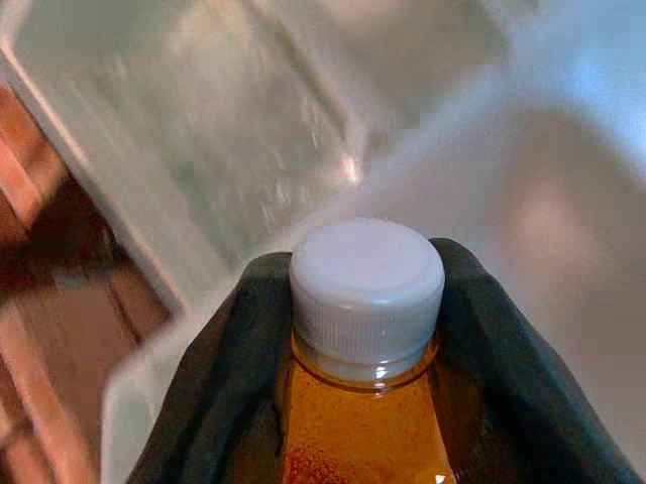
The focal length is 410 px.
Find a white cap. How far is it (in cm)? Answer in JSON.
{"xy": [366, 276], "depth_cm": 6.8}
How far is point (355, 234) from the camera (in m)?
0.080
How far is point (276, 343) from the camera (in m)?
0.062
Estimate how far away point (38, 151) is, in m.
0.470
